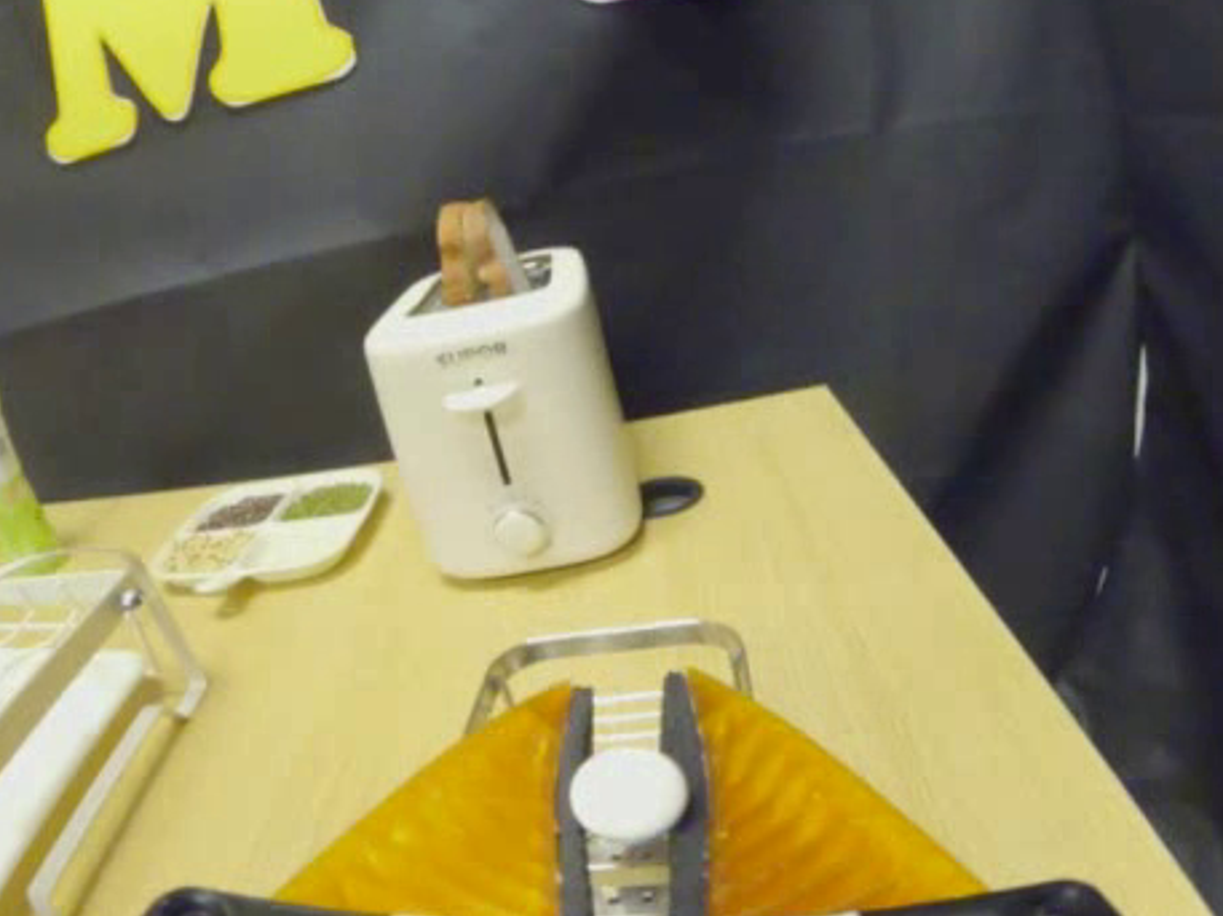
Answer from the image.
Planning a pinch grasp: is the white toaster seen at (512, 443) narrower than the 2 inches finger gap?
no
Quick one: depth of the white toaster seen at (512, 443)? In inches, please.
Around 16.2 inches.
